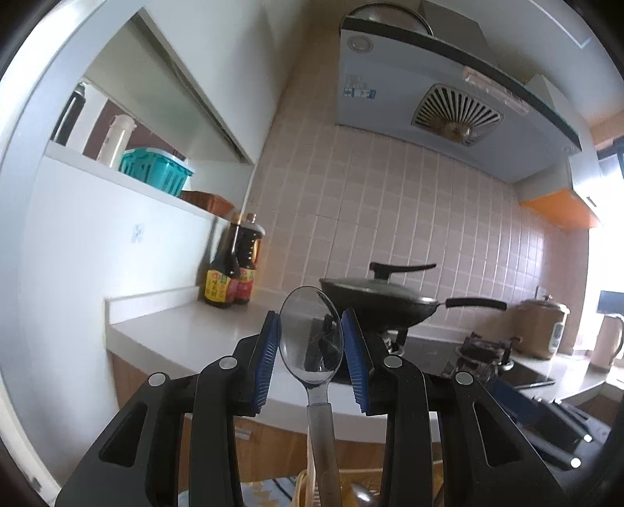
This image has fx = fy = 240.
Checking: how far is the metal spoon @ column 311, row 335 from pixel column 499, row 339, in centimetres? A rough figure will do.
approximately 118 cm
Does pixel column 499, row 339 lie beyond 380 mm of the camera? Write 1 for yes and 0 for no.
1
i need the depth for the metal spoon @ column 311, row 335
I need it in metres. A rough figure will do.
approximately 0.13 m
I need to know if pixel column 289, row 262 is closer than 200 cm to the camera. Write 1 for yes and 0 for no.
1
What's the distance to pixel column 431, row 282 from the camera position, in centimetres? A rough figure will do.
approximately 86 cm
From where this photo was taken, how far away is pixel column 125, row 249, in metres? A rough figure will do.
approximately 0.34 m
